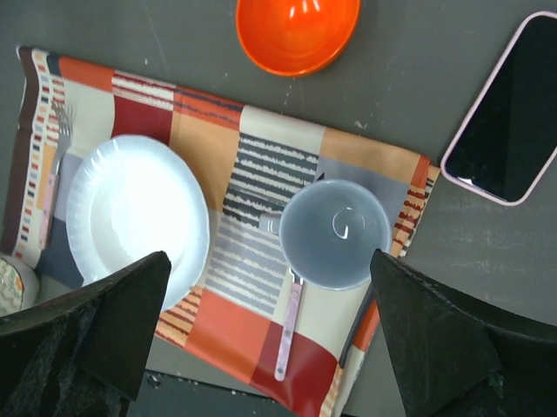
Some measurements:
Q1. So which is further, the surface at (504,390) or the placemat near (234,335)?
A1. The placemat near (234,335) is deeper.

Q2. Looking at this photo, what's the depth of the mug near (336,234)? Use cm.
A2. It's roughly 32.8 centimeters from the lens.

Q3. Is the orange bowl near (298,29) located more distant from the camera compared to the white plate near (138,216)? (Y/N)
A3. N

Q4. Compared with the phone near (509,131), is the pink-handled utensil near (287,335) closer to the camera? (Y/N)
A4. N

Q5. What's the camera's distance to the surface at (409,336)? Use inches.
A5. Close to 4.2 inches.

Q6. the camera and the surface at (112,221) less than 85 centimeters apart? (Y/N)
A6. Y

